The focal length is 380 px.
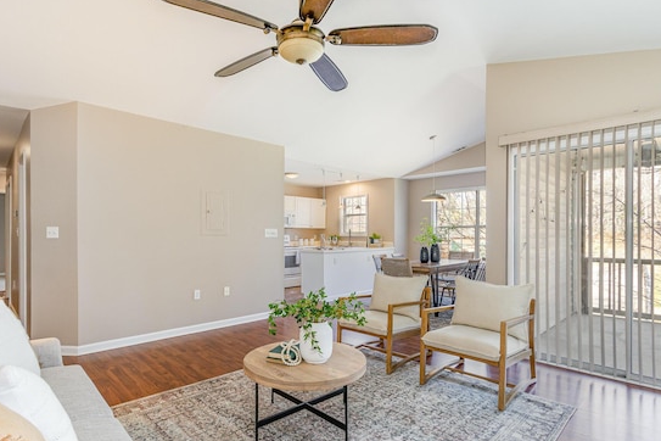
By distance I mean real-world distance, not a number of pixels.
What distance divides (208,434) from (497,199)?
340 cm

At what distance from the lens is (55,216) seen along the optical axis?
378cm

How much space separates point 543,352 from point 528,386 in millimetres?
789

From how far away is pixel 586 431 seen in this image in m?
2.39

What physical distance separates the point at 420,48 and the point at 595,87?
1612 mm

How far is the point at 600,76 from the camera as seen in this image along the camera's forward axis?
345 cm

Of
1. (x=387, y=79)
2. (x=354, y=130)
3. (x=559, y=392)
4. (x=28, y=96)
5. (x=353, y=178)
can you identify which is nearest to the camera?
(x=559, y=392)

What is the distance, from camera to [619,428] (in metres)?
2.44

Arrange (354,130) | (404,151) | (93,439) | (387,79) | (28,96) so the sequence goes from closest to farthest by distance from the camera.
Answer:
(93,439) → (28,96) → (387,79) → (354,130) → (404,151)

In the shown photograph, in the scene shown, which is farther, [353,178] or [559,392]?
[353,178]

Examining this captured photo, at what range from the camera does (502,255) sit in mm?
3984

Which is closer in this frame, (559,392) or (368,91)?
(559,392)

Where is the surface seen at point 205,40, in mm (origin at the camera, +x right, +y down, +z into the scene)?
(-1071, -1527, 3230)

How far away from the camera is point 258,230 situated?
17.3ft

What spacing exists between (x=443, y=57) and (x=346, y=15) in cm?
139

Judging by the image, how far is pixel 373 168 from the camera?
7.40 meters

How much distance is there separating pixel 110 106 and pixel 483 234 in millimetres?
6650

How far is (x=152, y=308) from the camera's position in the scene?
424cm

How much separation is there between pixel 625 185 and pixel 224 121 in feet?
13.6

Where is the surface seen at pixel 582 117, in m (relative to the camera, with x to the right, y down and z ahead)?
(2.30, -0.94, 3.54)

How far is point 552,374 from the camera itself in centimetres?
333

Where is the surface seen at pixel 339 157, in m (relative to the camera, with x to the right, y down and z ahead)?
(0.14, -1.07, 6.48)
